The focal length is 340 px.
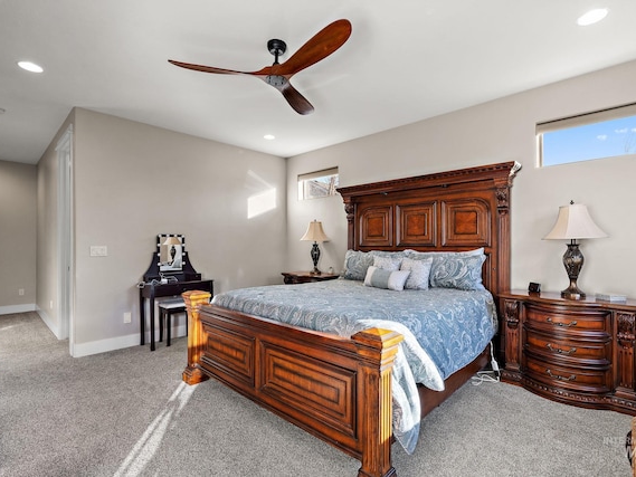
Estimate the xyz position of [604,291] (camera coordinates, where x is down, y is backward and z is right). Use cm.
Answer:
(46, -291, 252)

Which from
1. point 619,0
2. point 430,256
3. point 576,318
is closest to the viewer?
point 619,0

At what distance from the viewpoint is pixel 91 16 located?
2314 mm

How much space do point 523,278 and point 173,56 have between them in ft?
12.5

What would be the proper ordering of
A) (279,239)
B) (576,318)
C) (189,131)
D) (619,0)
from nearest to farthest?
(619,0), (576,318), (189,131), (279,239)

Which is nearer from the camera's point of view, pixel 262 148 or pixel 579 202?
pixel 579 202

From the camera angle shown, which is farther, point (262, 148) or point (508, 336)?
point (262, 148)

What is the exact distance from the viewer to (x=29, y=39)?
2.59 metres

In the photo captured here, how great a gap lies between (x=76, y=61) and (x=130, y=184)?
62.8 inches

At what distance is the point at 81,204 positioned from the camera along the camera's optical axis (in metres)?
3.86

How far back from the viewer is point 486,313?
3032mm

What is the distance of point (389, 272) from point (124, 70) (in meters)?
3.08

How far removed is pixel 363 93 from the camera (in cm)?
345

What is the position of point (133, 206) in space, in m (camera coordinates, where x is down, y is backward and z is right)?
(-0.40, -4.26, -2.29)

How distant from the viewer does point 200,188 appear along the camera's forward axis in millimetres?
4893

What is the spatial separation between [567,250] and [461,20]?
2.13 m

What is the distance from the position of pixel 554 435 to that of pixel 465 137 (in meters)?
2.93

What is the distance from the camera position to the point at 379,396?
1.67 meters

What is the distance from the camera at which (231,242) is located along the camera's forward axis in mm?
5239

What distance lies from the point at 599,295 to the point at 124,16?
13.9ft

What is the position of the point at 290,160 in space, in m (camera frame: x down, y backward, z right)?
(-1.39, -6.00, -0.49)

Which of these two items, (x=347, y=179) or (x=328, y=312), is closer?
(x=328, y=312)

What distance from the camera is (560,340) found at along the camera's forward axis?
266 centimetres
